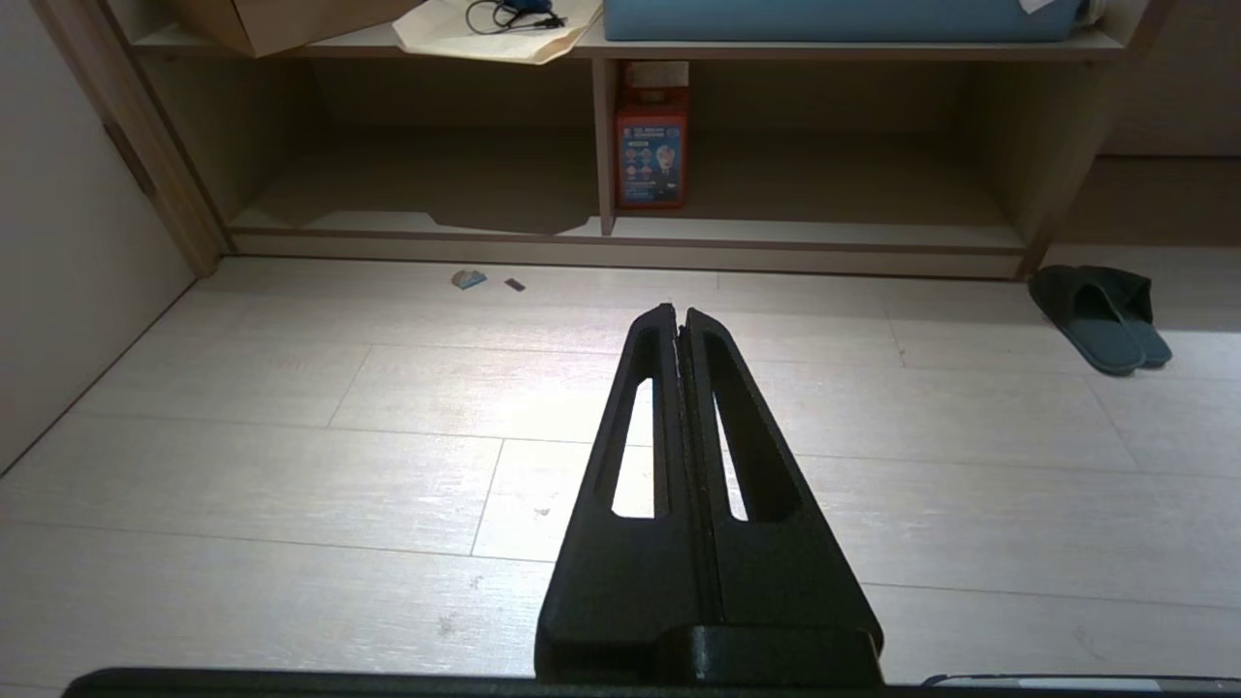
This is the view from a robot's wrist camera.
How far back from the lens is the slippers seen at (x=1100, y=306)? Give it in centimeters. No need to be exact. roughly 110 cm
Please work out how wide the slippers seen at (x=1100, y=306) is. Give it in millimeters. roughly 172 mm
